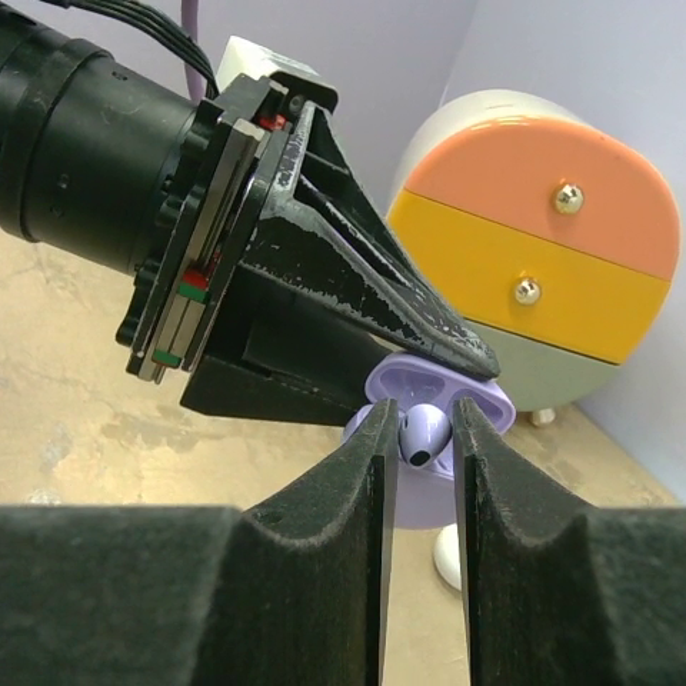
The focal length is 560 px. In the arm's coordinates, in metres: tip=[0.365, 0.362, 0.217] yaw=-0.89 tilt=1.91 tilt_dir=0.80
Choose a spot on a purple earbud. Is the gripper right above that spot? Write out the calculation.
Purple earbud: at (425, 429)
Spot straight below the gripper: below the image
Error right in the image ≈ 0.000 m
Error up in the image ≈ -0.010 m, ignoring height (the point only appears above the landing spot because of the viewpoint)
Image right, in the arm's axes = (cos(yaw), sin(yaw)) = (cos(-0.89), sin(-0.89)) = (0.629, -0.777)
Image up, in the arm's axes = (-sin(yaw), cos(yaw)) = (0.777, 0.629)
Move = error right × image right + error up × image up = 0.000 × (0.629, -0.777) + (-0.010) × (0.777, 0.629) = (-0.008, -0.006) m
New position = tip + move = (0.365, 0.362) + (-0.008, -0.006) = (0.357, 0.356) m
Length of the move = √((-0.008)² + (-0.006)²) = 0.010 m
Lined up (within 0.02 m)? 0.010 < 0.02, so yes
